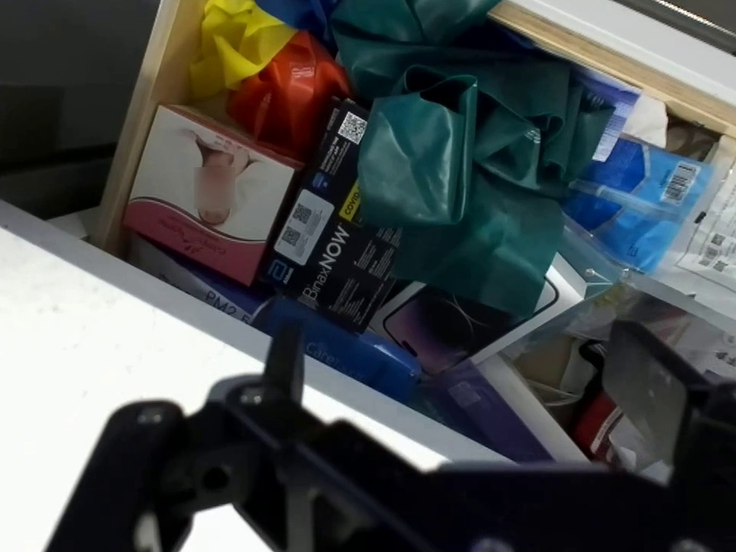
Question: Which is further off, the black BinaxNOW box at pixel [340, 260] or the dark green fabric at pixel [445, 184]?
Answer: The black BinaxNOW box.

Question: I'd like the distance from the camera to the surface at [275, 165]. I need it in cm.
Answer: 48.9cm.

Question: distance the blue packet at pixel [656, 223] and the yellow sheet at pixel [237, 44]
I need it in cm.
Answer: 38.5cm.

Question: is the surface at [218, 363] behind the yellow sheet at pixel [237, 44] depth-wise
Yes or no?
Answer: No.

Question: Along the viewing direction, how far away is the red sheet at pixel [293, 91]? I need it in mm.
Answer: 480mm.

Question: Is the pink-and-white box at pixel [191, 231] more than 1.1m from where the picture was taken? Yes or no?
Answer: No.

